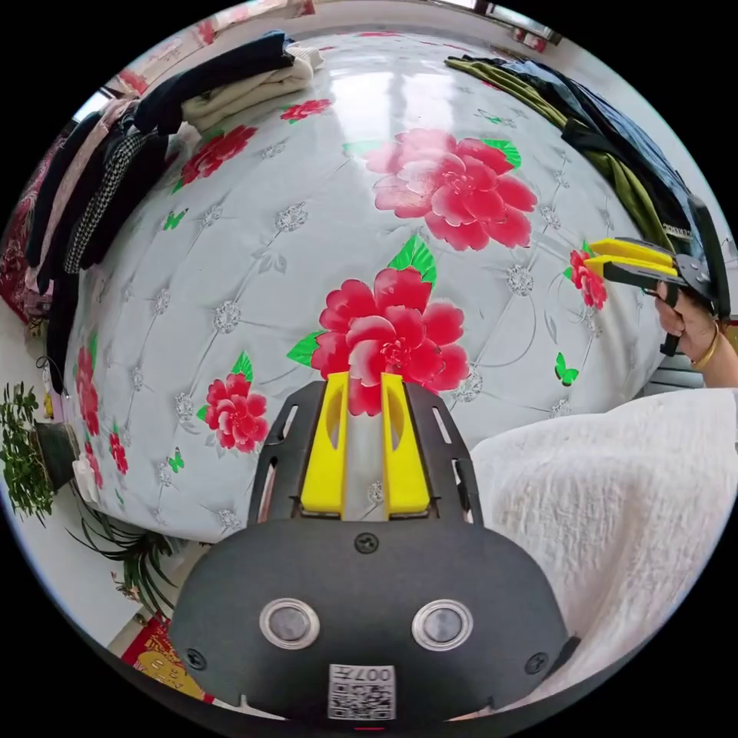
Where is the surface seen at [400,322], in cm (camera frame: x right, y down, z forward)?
(3.5, -6.1, 24.6)

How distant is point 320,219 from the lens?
0.795 ft

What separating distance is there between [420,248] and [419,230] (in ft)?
0.093

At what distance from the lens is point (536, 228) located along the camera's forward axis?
230 millimetres

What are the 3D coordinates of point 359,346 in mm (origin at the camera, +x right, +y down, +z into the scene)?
(-13, -33, 249)

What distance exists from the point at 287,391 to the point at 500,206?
1.320 ft

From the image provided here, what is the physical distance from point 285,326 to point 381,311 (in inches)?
4.66

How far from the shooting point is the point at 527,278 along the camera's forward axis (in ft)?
0.774

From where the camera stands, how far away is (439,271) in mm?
241

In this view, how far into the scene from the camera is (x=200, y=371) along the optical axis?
25.7 cm

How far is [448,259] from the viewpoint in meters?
0.240

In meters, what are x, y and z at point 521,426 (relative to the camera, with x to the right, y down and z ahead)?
(0.199, 0.068, 0.242)

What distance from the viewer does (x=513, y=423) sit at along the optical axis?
9.55 inches

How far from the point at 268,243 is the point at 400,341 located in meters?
0.224

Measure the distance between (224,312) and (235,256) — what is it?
84mm

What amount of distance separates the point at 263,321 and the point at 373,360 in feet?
0.489

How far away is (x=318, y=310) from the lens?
0.816ft

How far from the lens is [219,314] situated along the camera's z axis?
0.253 meters
